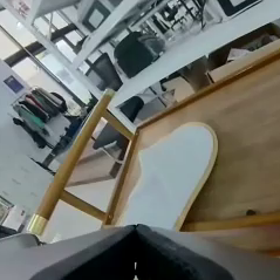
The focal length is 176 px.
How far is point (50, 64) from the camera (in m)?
4.720
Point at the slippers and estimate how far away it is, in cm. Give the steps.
Position in the image: (176, 163)
Edges: (138, 166), (203, 185)
Size in the image = sqrt((203 - 138)^2 + (185 - 166)^2) = 68 px
Physical size: about 9.2 cm
Distance = focal length * physical size / size in the image = 176 * 9.2 / 68 = 23.8 cm
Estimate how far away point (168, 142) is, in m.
0.275
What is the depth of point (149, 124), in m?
0.472
